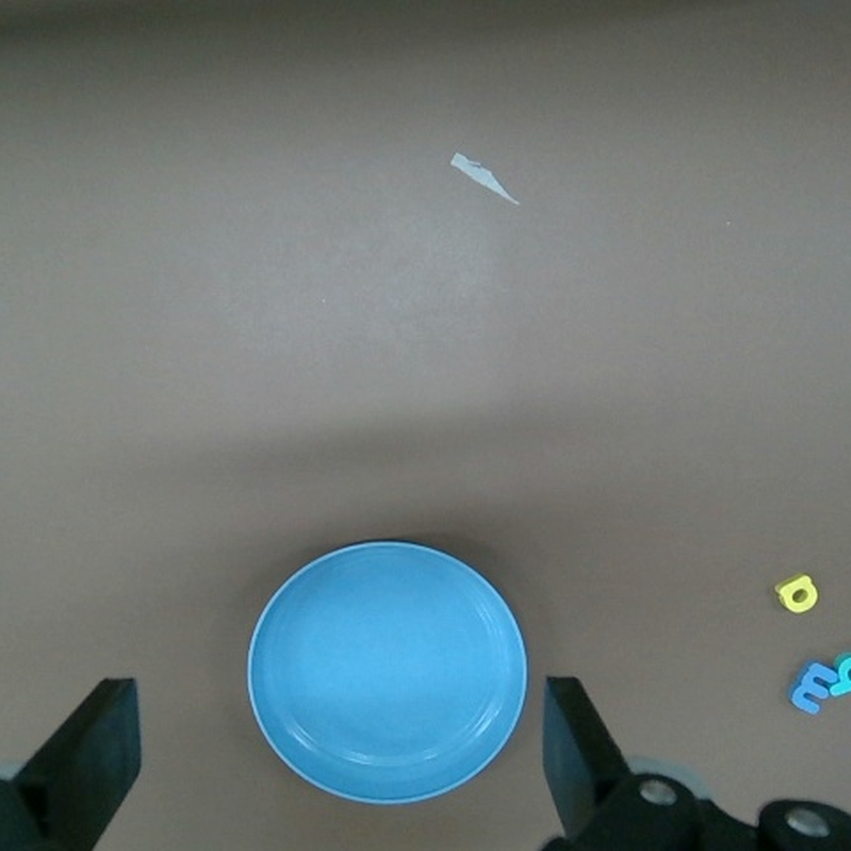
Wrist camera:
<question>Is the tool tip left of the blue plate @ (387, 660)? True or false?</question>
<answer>True.</answer>
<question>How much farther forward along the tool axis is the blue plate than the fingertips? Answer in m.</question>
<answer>0.334 meters.</answer>
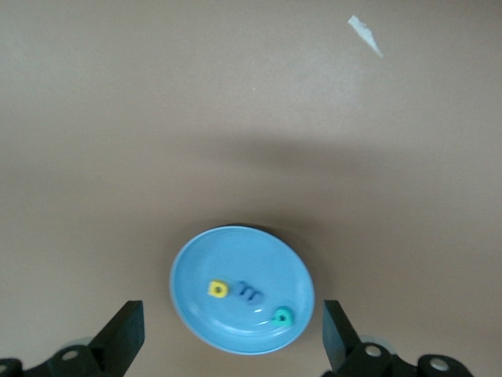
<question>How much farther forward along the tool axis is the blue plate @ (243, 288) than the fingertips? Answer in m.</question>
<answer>0.264 meters.</answer>
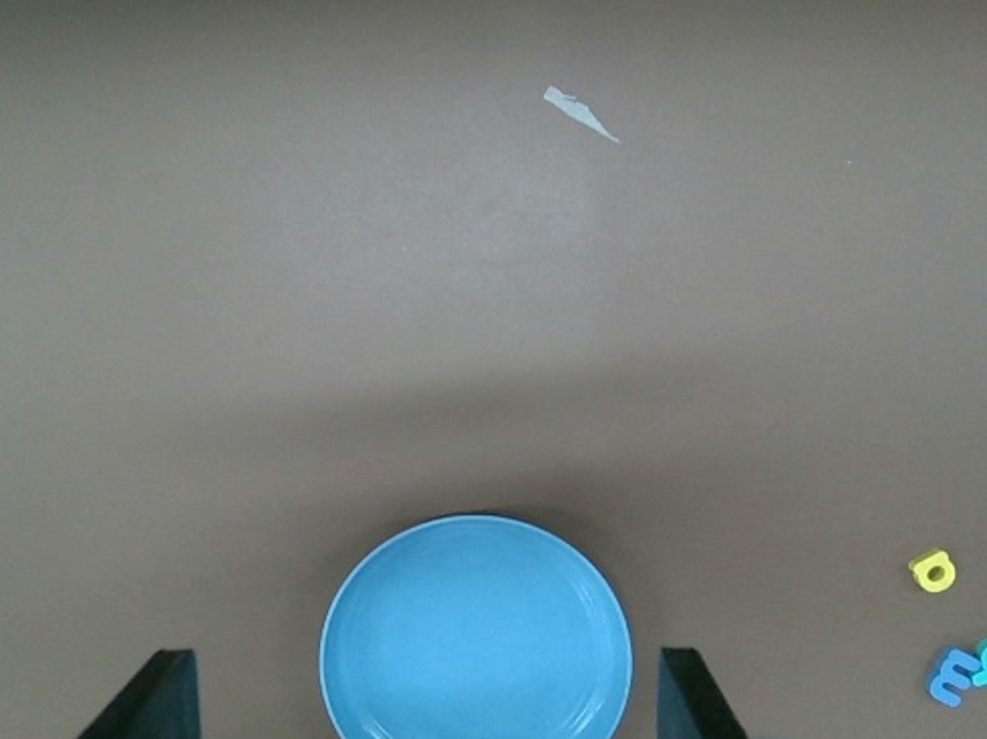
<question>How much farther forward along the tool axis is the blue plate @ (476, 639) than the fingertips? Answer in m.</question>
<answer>0.340 meters.</answer>
